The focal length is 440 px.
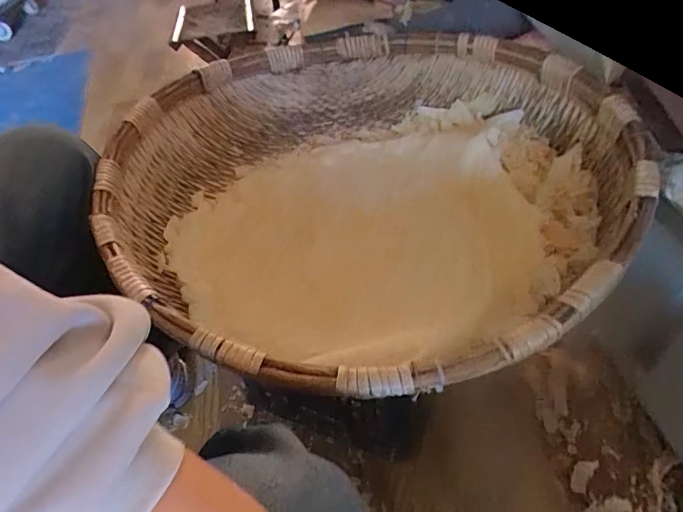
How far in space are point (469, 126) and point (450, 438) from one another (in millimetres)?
544

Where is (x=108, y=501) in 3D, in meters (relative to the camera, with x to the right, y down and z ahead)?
(-0.080, 0.085, 0.152)

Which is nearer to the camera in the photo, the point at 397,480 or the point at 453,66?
the point at 397,480

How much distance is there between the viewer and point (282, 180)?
2.721 ft

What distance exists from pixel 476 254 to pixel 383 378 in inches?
13.26

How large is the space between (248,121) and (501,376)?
67.2 centimetres

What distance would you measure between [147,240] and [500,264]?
500 millimetres

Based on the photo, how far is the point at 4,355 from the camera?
0.151 m

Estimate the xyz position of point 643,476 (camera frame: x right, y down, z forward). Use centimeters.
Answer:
(46.5, 34.0, 68.1)

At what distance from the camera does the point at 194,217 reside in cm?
74.3

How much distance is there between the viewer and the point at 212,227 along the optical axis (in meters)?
0.736

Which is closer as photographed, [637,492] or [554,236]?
[554,236]

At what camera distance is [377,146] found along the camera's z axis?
2.791 ft

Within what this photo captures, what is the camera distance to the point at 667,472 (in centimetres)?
67.6

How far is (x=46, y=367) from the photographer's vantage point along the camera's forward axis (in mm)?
158

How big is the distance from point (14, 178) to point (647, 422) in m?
0.984

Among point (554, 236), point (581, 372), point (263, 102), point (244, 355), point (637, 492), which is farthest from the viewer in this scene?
point (263, 102)

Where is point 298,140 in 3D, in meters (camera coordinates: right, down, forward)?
(-0.089, -0.241, 0.920)

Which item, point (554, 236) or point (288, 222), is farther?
point (288, 222)

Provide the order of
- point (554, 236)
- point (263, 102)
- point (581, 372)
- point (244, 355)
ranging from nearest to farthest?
point (244, 355) < point (554, 236) < point (581, 372) < point (263, 102)

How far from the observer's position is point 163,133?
746 mm

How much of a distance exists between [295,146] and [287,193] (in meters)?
0.181

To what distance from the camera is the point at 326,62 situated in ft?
2.821
